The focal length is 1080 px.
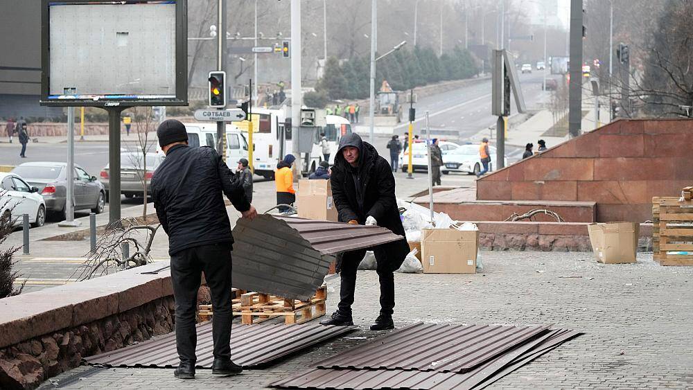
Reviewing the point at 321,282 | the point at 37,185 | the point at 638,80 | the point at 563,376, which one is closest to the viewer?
the point at 563,376

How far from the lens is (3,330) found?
22.4 ft

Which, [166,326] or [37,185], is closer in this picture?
[166,326]

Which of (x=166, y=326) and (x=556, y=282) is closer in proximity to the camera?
(x=166, y=326)

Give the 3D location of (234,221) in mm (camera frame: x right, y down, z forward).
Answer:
(-2613, 615, 25281)

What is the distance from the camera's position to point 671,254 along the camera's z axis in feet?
51.6

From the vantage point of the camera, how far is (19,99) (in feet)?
181

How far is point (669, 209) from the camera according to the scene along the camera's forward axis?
51.7ft

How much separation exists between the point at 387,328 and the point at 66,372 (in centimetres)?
286

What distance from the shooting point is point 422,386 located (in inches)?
268

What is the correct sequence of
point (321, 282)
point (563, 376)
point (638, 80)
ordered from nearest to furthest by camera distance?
point (563, 376) < point (321, 282) < point (638, 80)

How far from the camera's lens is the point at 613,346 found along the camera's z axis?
855 centimetres

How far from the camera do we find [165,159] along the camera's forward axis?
7586 millimetres

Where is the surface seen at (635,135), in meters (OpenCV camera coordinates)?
(5.03, -1.04, 18.81)

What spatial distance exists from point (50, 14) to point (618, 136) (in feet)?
32.4

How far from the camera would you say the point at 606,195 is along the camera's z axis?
63.0 ft

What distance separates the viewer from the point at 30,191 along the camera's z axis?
80.4 ft

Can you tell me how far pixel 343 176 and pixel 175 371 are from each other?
2.64 m

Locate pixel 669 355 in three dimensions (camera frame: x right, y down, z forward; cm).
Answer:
(242, 120, 809)

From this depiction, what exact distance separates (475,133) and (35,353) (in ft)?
240

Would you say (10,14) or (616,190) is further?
(10,14)

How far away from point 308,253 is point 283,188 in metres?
14.9

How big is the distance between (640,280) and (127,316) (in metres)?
7.42
